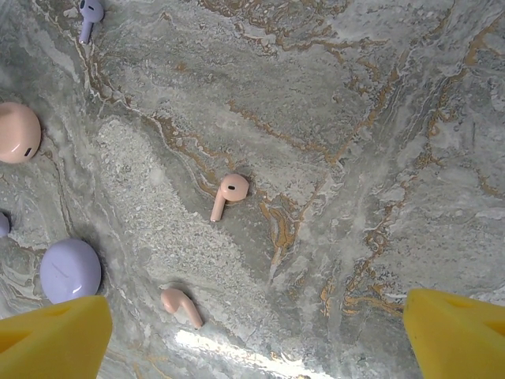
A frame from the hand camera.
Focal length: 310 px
Relative to the gripper, how far over to the left or right is the lilac case @ (69, 270)? -> Left by 5 inches.
Give the along-axis distance from the fingertip plane to the lilac case @ (69, 270). -> 4 inches.
